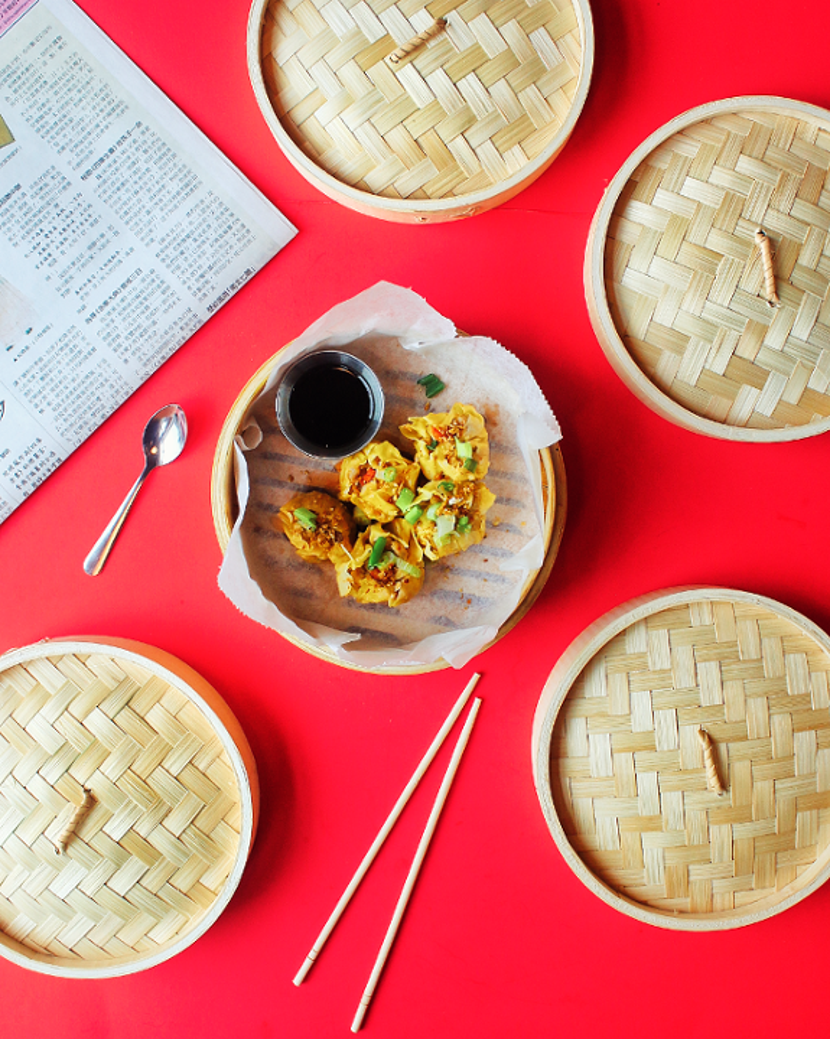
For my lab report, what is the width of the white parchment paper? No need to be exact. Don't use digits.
Twenty-two centimetres.

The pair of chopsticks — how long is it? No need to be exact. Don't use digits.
Twenty-six centimetres.

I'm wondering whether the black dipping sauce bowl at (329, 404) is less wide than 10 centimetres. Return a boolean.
True

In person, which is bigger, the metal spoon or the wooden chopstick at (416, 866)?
The wooden chopstick.

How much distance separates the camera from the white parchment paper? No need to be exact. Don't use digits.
Fifty-six centimetres.

